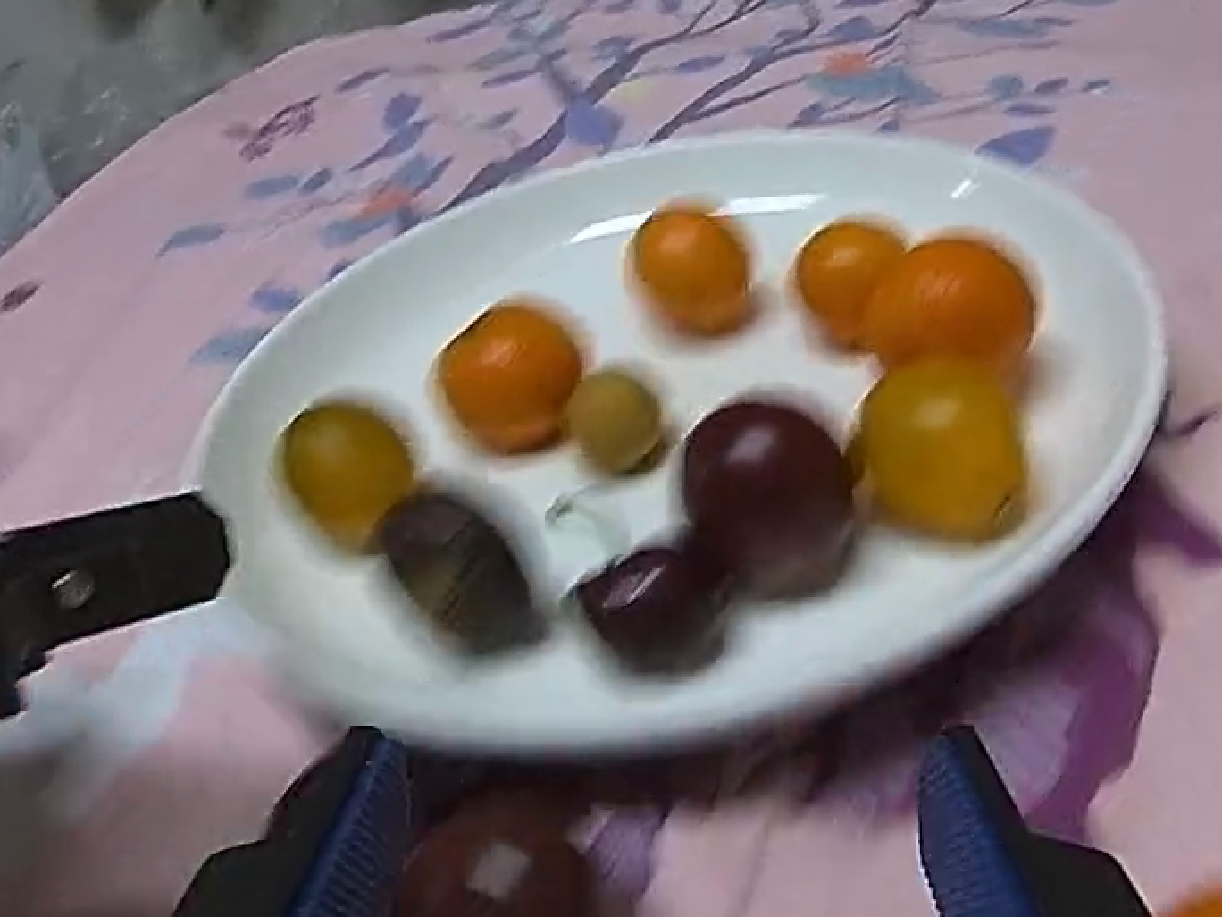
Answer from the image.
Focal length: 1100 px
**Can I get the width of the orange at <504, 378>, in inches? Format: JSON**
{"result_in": 1.5}

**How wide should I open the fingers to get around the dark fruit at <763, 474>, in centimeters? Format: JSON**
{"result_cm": 3.6}

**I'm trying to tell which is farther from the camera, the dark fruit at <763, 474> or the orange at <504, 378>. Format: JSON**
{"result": "orange"}

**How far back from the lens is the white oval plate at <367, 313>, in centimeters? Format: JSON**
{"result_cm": 35.1}

